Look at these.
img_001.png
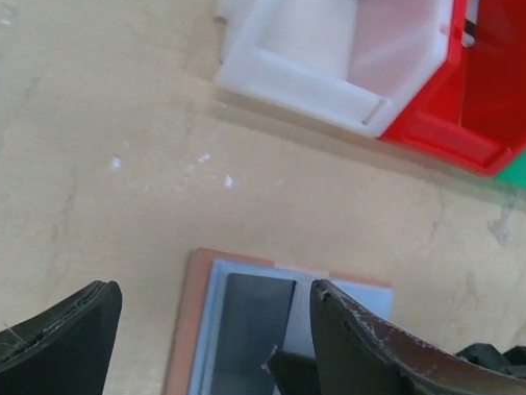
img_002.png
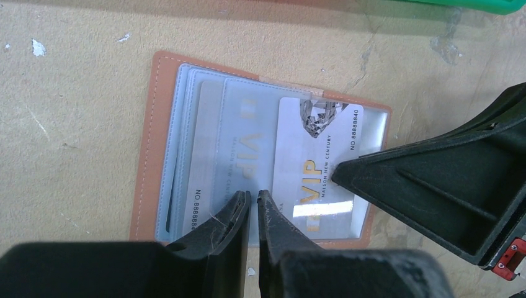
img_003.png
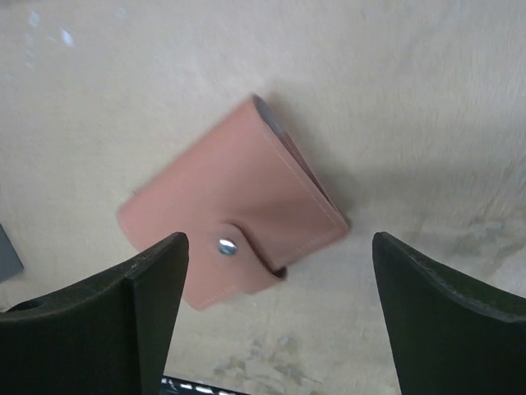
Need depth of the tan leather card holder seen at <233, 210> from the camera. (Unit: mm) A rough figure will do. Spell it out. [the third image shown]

One hundred sixty-six millimetres

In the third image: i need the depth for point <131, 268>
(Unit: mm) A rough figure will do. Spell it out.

One hundred five millimetres

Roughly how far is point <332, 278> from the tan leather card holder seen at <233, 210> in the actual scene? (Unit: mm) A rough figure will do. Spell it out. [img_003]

Sixty-six millimetres

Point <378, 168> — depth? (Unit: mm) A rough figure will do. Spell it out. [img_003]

One hundred fifty-nine millimetres

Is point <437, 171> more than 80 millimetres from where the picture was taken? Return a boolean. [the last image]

True

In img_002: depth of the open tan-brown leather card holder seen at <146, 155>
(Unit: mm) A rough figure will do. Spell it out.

One hundred forty-two millimetres

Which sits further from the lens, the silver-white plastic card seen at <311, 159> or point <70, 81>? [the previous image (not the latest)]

The silver-white plastic card seen at <311, 159>

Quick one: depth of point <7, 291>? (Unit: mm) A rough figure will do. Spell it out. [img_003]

Two hundred ninety-eight millimetres

